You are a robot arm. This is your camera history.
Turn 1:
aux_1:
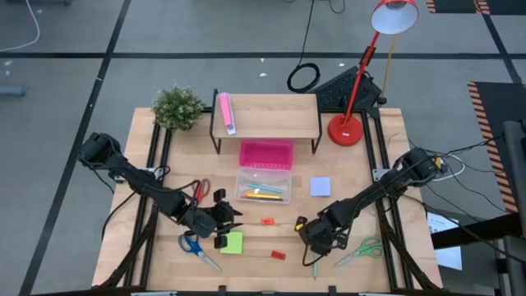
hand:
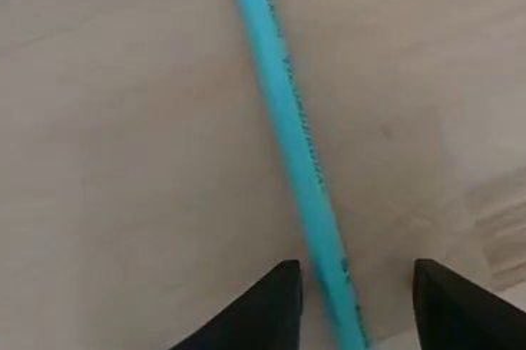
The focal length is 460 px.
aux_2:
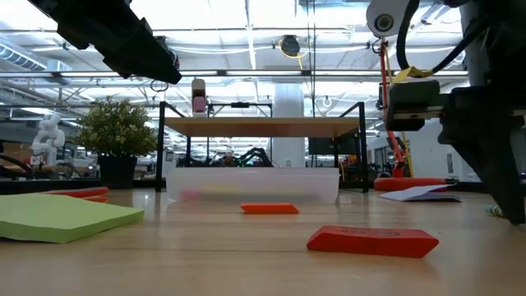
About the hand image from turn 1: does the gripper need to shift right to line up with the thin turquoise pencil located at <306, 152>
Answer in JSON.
{"answer": false}
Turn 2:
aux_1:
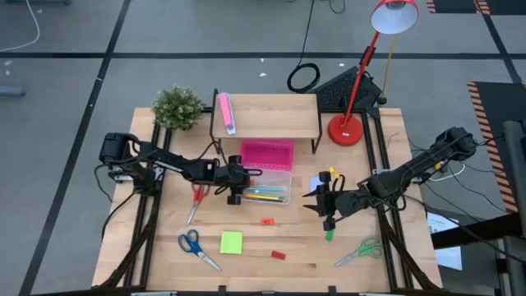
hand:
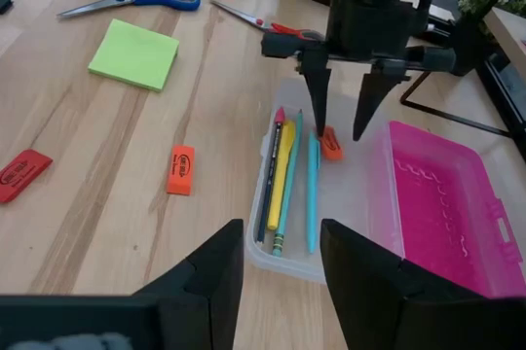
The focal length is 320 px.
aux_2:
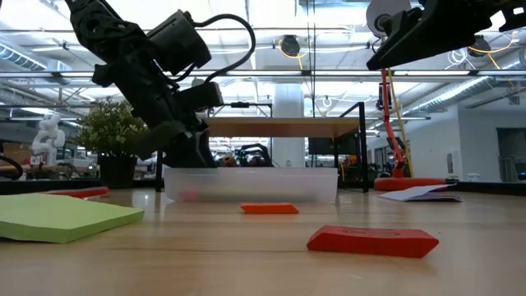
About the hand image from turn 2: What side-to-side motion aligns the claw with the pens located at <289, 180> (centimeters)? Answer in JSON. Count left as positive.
{"left_cm": -2.8}
